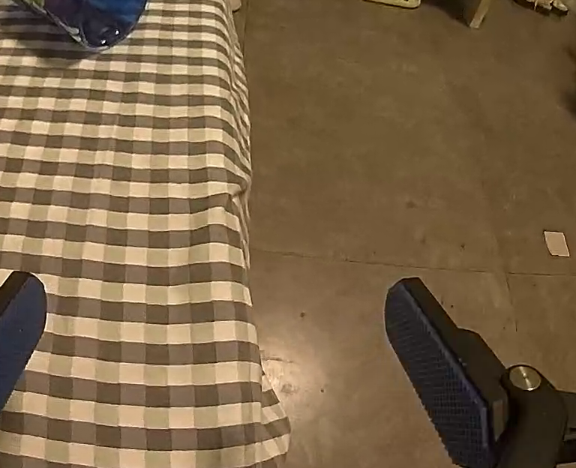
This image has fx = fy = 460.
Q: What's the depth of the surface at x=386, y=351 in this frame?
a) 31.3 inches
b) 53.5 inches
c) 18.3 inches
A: a) 31.3 inches
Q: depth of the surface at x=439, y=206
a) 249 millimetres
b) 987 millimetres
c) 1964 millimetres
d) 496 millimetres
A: b) 987 millimetres
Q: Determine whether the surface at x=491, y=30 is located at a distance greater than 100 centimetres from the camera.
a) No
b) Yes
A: b) Yes
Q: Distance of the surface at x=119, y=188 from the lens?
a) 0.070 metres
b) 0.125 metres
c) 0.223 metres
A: c) 0.223 metres
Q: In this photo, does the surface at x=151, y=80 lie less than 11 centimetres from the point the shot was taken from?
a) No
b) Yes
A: a) No
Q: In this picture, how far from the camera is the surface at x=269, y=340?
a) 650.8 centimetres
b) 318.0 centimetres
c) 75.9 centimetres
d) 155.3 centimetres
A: c) 75.9 centimetres
